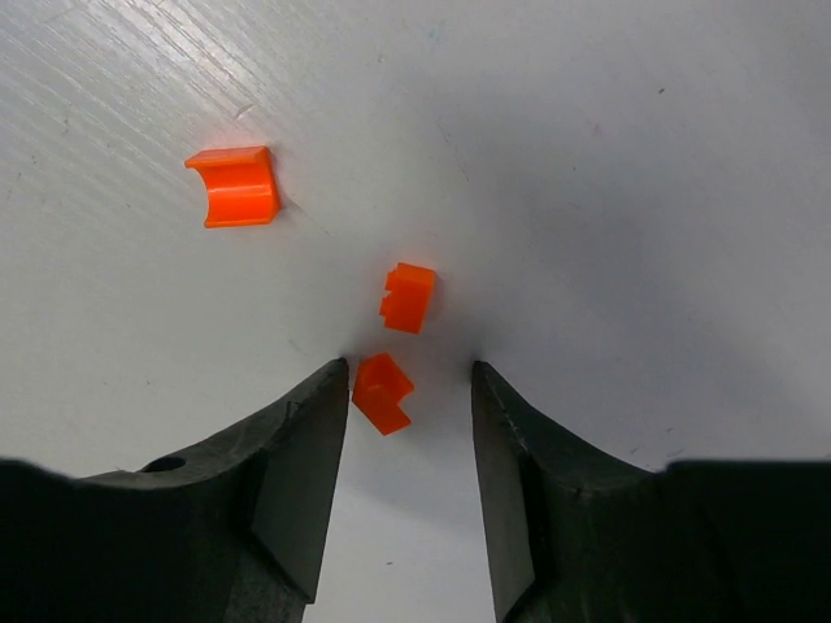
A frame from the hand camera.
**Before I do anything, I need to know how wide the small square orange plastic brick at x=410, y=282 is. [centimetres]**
1

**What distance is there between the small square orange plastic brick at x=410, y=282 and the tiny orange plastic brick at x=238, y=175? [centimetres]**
5

